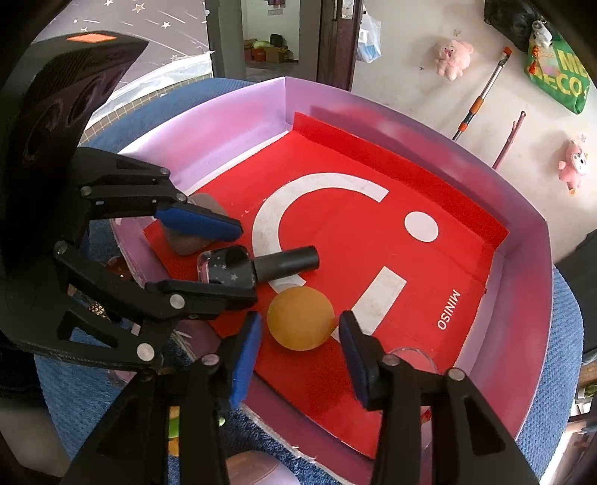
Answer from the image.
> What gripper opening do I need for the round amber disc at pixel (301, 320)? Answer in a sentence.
I'd put it at 3.6 centimeters.
